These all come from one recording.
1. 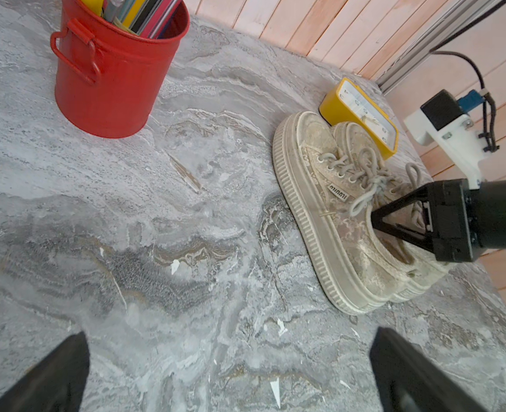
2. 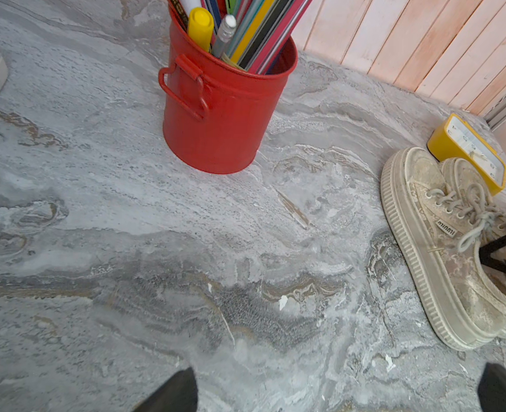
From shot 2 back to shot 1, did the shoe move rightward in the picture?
No.
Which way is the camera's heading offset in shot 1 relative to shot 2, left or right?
Right.
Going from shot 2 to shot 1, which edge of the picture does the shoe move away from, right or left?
Right.
